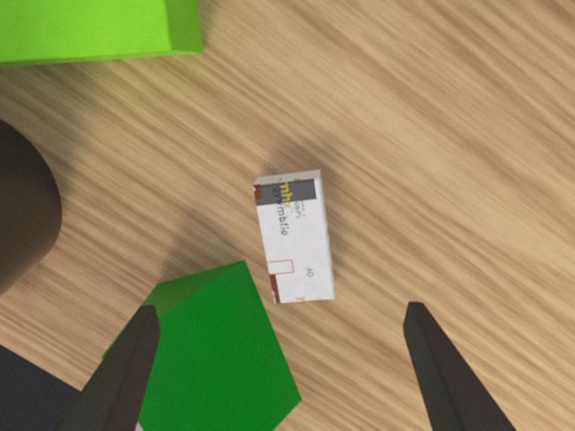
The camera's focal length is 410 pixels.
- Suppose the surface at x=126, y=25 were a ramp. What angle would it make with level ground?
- 0 deg
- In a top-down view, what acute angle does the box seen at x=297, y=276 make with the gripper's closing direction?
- 82 deg
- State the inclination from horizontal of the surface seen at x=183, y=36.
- 90 deg
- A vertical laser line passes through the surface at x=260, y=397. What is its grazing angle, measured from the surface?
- 41 deg
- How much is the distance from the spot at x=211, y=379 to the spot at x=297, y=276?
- 6.0 cm
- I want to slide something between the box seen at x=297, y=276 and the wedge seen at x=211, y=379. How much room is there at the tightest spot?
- 1.0 cm
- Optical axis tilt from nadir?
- 21 deg
